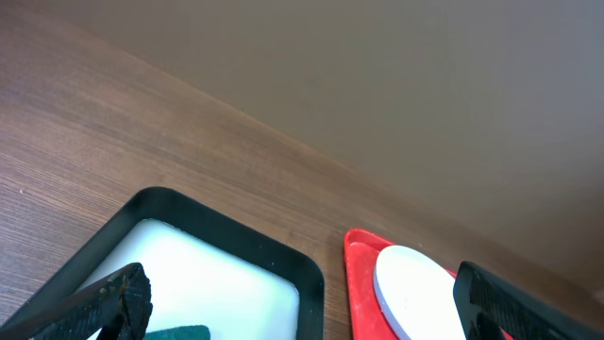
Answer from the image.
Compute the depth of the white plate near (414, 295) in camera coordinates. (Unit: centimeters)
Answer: About 40.8 cm.
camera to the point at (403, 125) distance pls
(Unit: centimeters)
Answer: About 61.3 cm.
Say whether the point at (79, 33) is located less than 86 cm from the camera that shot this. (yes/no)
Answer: Yes.
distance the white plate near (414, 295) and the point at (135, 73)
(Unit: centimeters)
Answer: About 54.1 cm.
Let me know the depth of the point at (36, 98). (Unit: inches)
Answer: About 13.4 in.
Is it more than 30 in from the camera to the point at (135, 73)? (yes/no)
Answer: No.
